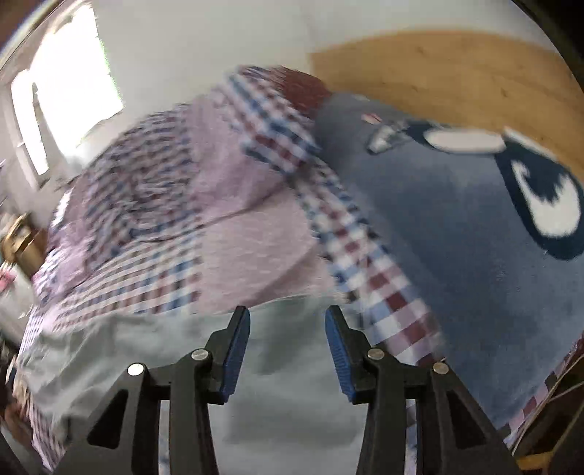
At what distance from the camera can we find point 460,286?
195mm

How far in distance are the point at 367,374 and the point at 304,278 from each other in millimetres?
251

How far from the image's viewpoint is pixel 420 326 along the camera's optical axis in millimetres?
203

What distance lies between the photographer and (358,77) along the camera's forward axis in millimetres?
636

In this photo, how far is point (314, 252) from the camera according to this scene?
343mm

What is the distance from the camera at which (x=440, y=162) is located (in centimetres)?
24.0

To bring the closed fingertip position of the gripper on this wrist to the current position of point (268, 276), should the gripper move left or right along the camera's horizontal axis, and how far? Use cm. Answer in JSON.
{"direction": "left", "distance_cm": 2.9}

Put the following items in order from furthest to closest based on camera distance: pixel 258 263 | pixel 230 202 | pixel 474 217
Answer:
pixel 230 202 → pixel 258 263 → pixel 474 217

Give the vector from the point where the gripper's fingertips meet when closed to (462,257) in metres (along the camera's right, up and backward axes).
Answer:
(0.190, 0.032, -0.063)

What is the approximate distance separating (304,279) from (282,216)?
0.16 metres

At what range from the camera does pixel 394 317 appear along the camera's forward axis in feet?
0.73

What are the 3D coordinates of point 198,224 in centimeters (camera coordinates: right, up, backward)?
(-20.4, 6.7, -48.5)

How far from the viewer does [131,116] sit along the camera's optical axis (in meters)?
0.69

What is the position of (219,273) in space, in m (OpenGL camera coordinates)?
(-0.115, -0.033, -0.364)

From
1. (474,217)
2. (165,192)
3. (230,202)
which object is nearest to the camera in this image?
(474,217)

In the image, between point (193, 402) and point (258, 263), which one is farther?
point (258, 263)

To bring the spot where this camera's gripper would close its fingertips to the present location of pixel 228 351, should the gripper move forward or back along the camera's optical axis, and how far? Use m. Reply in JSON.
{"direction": "back", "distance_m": 0.047}

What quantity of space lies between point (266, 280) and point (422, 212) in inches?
9.74

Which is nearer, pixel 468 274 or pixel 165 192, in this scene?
pixel 468 274

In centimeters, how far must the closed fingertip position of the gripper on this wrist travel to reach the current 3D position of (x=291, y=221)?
29.9

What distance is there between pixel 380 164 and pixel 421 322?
298mm

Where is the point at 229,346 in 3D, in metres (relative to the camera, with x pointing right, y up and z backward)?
(-0.024, -0.038, -0.085)

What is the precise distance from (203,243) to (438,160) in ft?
1.45

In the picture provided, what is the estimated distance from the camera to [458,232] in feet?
0.66

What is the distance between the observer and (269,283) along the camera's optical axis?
0.32 m

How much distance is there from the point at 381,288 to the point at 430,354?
10.6 centimetres

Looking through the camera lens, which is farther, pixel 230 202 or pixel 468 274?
pixel 230 202
